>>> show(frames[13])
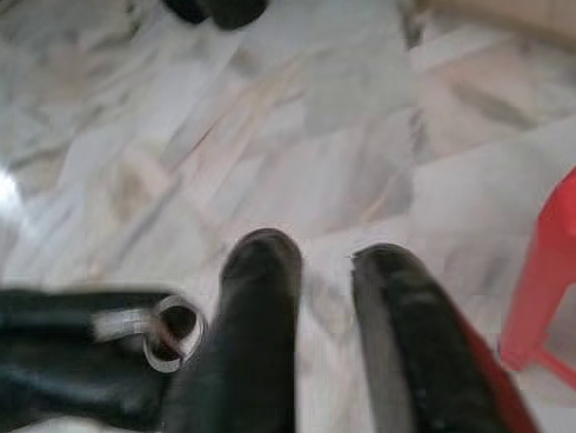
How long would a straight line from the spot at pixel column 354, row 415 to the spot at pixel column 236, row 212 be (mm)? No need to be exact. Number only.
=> 622
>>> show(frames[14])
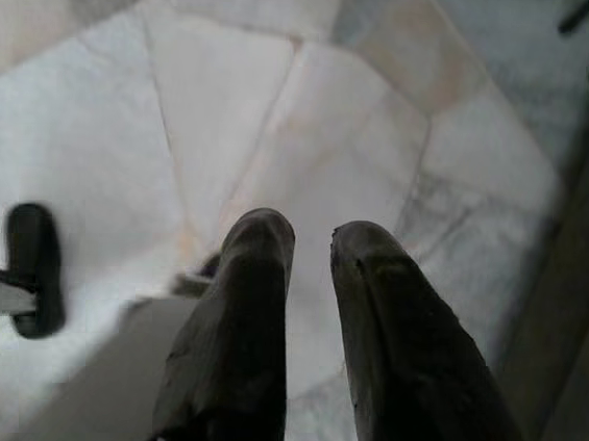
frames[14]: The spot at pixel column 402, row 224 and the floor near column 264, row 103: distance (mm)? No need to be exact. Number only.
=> 290
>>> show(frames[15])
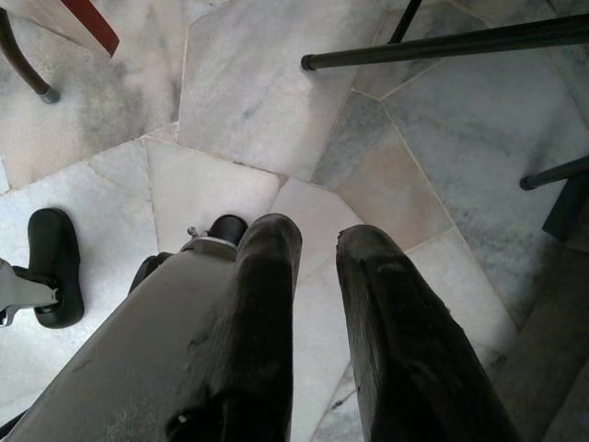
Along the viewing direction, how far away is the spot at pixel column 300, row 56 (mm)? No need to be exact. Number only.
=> 629
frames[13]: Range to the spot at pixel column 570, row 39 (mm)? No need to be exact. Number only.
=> 1046
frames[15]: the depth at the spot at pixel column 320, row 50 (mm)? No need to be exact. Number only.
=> 630
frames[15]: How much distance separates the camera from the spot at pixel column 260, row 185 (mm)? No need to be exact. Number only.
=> 637
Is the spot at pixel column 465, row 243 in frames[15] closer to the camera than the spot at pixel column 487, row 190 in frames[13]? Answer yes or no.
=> yes
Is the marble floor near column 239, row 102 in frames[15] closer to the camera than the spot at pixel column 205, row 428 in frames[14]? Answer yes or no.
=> no
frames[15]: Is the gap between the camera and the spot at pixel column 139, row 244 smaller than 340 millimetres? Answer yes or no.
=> no
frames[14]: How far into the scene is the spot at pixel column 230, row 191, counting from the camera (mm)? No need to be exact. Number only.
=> 637
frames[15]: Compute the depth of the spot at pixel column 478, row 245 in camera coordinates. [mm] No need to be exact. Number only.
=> 667
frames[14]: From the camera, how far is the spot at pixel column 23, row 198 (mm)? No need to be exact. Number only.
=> 606
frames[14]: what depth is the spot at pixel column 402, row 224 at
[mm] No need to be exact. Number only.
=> 675
